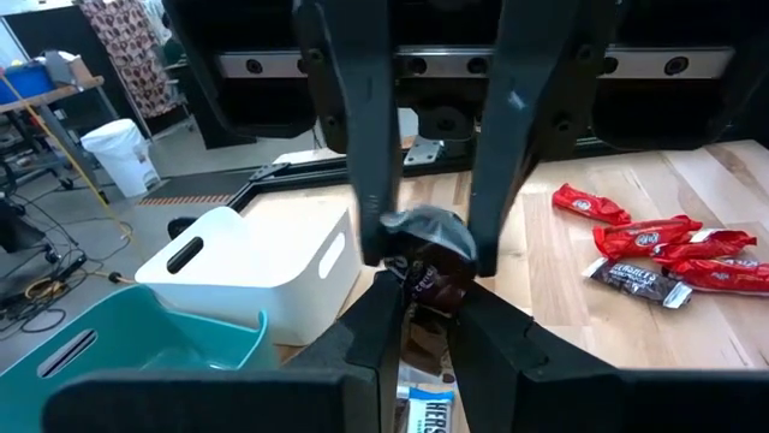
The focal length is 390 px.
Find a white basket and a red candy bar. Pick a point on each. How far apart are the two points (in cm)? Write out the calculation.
White basket: at (276, 264), depth ~ 48.2 cm
Red candy bar: at (594, 206), depth ~ 40.9 cm
Gap across the image ~ 36.1 cm
Depth gap = 48.2 - 40.9 = 7.3 cm
Distance = sqrt(gap across the image**2 + depth gap**2) = sqrt(36.1**2 + 7.3**2) = 36.8 cm
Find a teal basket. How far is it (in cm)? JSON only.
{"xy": [126, 334], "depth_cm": 36.4}
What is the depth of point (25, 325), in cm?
215.4
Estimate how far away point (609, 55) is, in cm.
11.9
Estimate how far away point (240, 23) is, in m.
0.132
